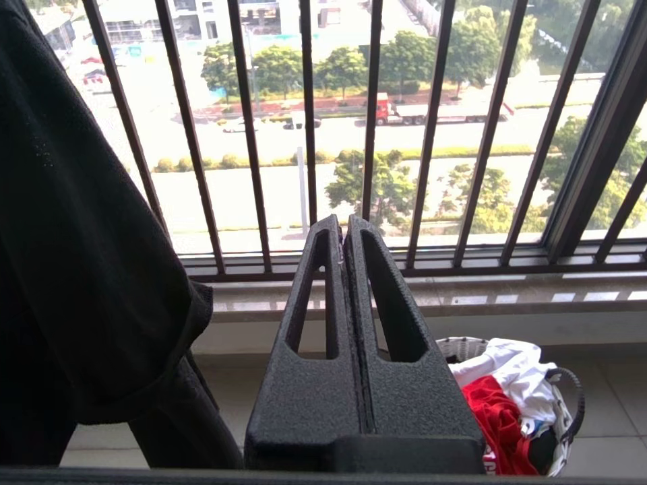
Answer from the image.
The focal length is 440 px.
Q1. Depth estimate for the laundry basket located at column 464, row 347, please. Round it.
A1. 100 centimetres

Q2. Compute the depth of the white T-shirt located at column 512, row 364 in camera coordinates. Round it.
A2. 92 centimetres

Q3. What's the depth to the red garment located at column 498, row 417? Round it.
A3. 79 centimetres

Q4. Estimate how far from the lens the spot at column 532, row 400 is. Round it.
A4. 86 centimetres

Q5. Would the spot at column 550, row 190 be farther from the viewpoint than the spot at column 339, row 116? Yes or no?
A5. yes

Q6. Let me check the distance from the laundry basket located at column 464, row 347 to the white T-shirt located at column 512, row 364. Round it.
A6. 11 centimetres

Q7. Determine whether the spot at column 251, row 358 is positioned at a distance of less than 200 centimetres from the camera. Yes or no?
A7. yes

Q8. Camera-to-spot at column 614, row 355 range? Round it.
A8. 132 centimetres

